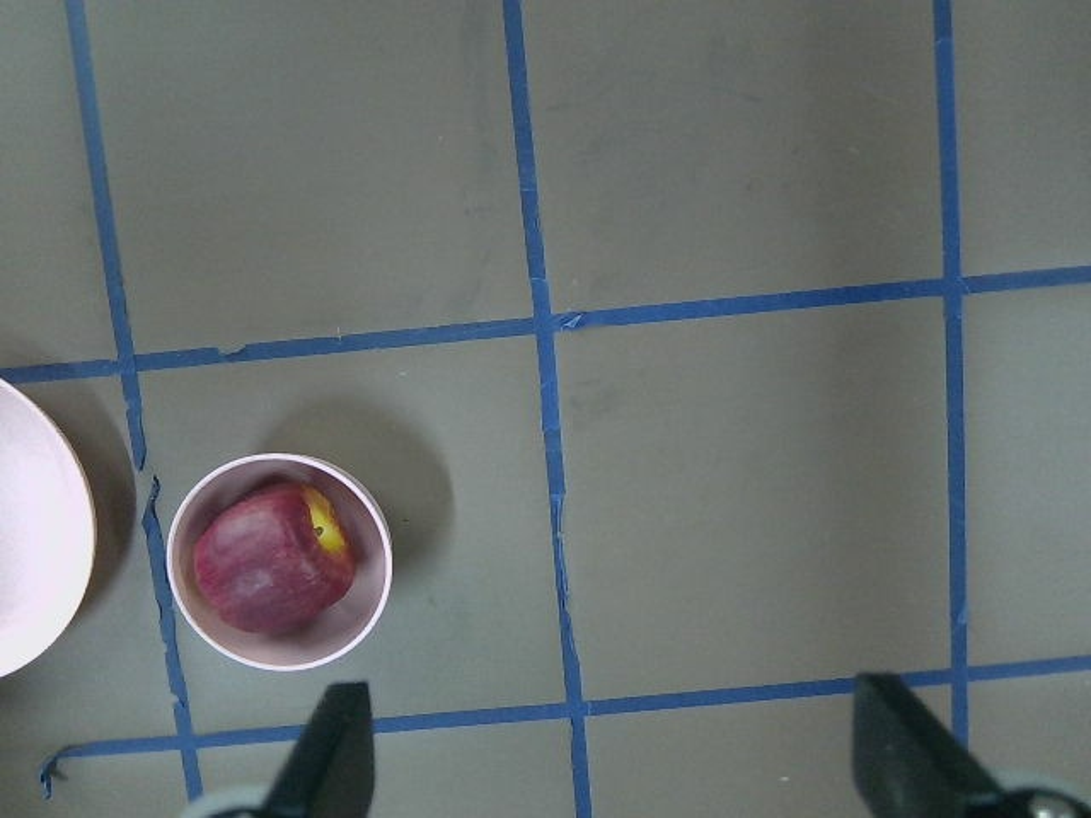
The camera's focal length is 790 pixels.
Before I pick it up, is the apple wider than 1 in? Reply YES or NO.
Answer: YES
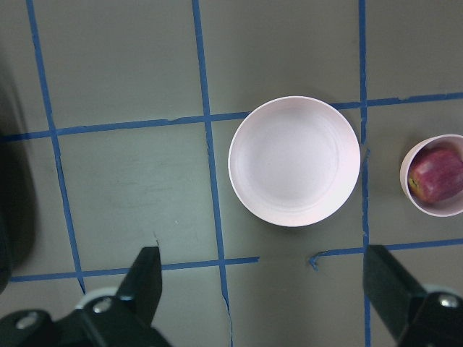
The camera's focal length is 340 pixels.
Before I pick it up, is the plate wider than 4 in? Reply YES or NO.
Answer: YES
